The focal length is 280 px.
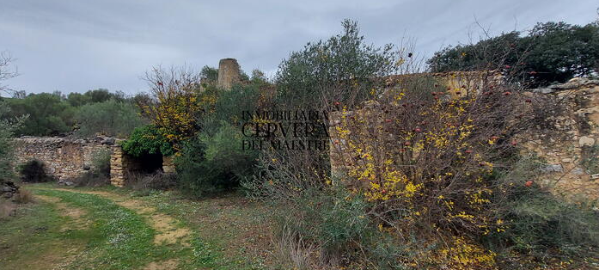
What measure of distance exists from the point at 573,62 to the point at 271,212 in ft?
56.1

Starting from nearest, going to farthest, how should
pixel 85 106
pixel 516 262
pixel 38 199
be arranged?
pixel 516 262 < pixel 38 199 < pixel 85 106

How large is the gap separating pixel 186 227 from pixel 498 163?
16.8ft

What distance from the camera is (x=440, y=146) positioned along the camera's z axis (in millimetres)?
3716

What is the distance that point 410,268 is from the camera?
3.17 m

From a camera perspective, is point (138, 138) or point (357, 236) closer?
point (357, 236)

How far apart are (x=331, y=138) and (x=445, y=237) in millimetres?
2043

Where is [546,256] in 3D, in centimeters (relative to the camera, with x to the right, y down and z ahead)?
(294, 146, 348)

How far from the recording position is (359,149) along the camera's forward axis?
3.88m

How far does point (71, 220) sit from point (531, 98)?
30.8ft

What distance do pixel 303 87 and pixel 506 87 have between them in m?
4.07

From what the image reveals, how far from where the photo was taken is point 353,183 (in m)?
3.91

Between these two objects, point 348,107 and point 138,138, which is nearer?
point 348,107

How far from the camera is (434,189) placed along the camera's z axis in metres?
3.69

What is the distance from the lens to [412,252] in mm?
3204

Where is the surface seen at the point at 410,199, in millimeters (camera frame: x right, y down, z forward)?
(1395, 822, 3601)

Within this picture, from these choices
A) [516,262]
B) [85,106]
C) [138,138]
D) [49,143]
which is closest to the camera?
[516,262]

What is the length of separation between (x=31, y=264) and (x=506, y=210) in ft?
20.8

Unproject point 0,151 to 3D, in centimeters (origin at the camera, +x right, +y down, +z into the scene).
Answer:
(-597, 33, 527)

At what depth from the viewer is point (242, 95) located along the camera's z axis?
25.4 ft

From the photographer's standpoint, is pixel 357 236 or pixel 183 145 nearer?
pixel 357 236

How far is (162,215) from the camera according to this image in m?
5.94

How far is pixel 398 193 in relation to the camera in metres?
3.48
